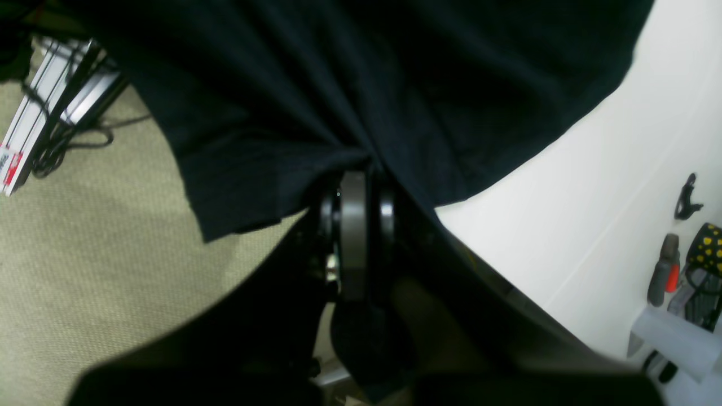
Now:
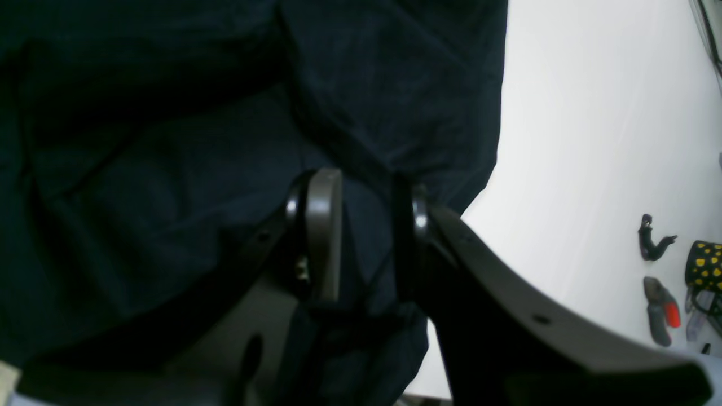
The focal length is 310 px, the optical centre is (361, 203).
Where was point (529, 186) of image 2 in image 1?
[636, 95]
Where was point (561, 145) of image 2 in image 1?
[676, 64]
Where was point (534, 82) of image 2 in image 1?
out of view
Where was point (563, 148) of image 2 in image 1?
[676, 68]
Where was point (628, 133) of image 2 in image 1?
out of view
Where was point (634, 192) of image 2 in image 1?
[699, 146]
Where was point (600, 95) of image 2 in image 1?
out of view
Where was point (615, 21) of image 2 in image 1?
out of view
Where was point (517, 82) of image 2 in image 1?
out of view
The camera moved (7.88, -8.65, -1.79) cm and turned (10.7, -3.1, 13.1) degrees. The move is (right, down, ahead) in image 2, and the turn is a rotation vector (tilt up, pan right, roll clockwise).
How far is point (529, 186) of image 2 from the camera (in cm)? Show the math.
Match in image 1: (636, 95)
Lens distortion: small
With the camera's turn undone = (636, 95) rotated by (-10.7, 3.1, -13.1) degrees = (623, 94)
Parallax in x = 623 - 529 = 94 px
Pixels from centre = 623 - 361 = 262 px
Depth = (focal length * move right - pixels from centre * move ahead) / parallax = (310 * 7.88 - 262 * (-1.79)) / 94 = (2442.8 - (-468.98)) / 94 = 2911.78 / 94 = 31.0 cm
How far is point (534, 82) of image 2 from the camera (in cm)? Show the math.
Match in image 1: out of view, so can't triangulate
Estimated depth ≈ 29.1 cm
